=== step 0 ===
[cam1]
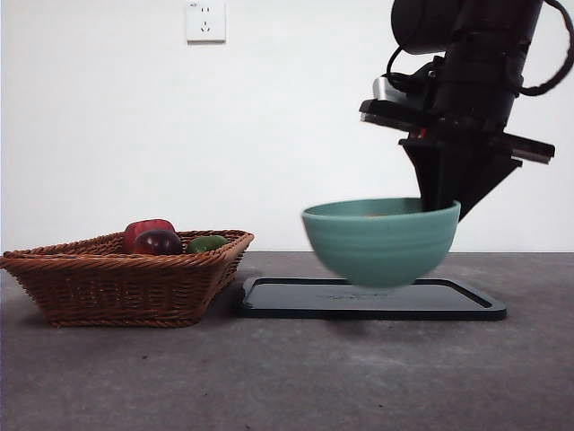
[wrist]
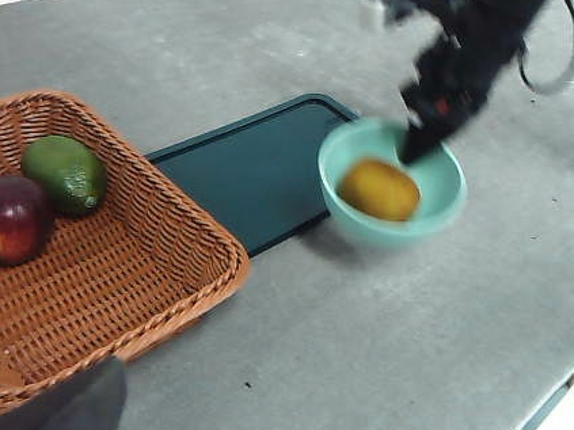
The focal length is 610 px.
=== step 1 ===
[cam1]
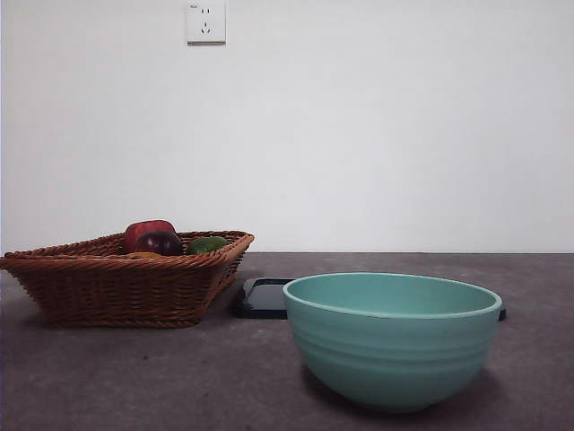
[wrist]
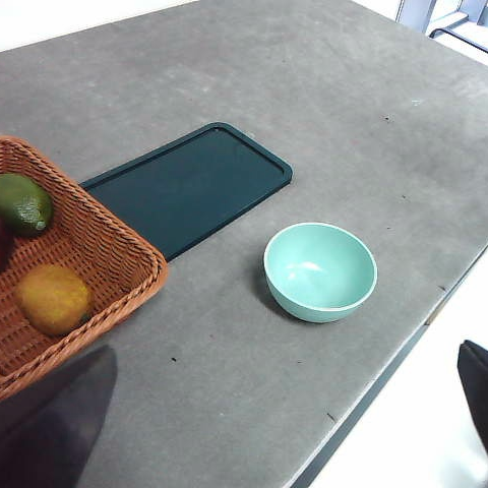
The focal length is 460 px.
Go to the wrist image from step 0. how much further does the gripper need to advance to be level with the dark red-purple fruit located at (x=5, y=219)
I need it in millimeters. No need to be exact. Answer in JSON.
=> {"value_mm": 316}
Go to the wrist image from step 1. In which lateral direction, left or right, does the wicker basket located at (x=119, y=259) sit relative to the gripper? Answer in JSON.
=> {"value": "left"}
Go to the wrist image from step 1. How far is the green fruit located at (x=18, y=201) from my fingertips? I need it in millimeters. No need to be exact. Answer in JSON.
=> {"value_mm": 450}
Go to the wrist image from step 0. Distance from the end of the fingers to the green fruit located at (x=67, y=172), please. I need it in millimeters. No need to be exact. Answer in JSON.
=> {"value_mm": 442}
